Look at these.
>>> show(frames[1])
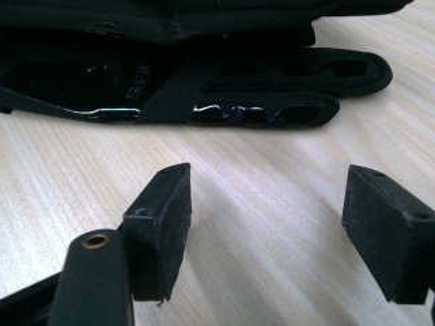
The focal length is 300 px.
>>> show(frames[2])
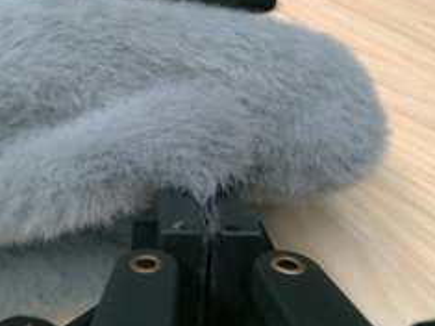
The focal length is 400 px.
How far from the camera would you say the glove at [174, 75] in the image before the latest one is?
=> Maybe 14.1 cm.
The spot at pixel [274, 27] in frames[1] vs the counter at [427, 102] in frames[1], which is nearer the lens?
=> The closer one is the spot at pixel [274, 27] in frames[1].
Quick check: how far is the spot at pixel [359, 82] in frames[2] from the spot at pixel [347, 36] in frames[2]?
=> It comes to 14.8 cm.
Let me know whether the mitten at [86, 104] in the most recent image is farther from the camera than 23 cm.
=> No.
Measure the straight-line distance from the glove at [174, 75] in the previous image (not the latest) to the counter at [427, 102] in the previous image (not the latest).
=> My estimate is 12.1 cm.
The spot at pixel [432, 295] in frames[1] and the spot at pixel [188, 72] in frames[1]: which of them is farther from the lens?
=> The spot at pixel [188, 72] in frames[1] sits farther back.
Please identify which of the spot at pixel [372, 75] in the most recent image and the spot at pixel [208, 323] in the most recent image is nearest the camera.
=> The spot at pixel [208, 323] in the most recent image is nearer.
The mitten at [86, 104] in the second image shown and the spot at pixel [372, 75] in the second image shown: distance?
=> 19.4 cm
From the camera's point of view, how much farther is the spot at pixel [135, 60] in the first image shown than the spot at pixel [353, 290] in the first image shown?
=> Roughly 5.1 cm.
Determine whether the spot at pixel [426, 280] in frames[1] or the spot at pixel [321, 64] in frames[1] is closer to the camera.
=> It's the spot at pixel [426, 280] in frames[1].
